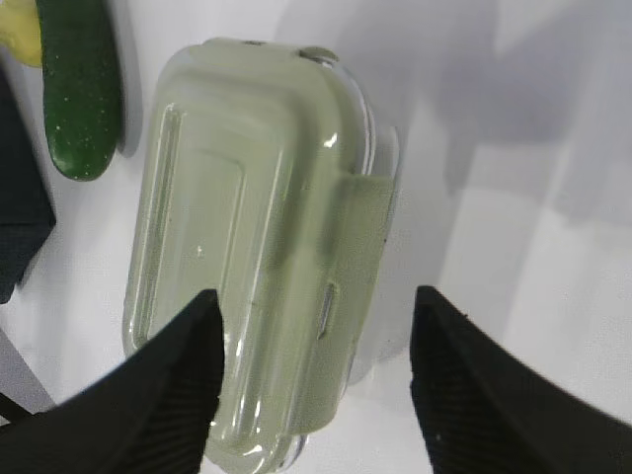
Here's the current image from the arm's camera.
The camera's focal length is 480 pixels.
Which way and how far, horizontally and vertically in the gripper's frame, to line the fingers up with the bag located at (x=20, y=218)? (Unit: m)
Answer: left: 0.216 / down: 0.079
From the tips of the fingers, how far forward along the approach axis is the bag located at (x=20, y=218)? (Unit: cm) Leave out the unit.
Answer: 24.1
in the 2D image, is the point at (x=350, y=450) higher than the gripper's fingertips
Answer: no
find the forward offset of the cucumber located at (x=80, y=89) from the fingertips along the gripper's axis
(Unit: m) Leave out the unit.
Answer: 0.199
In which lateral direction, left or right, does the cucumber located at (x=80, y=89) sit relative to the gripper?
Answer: left
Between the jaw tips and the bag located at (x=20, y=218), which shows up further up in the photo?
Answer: the bag located at (x=20, y=218)
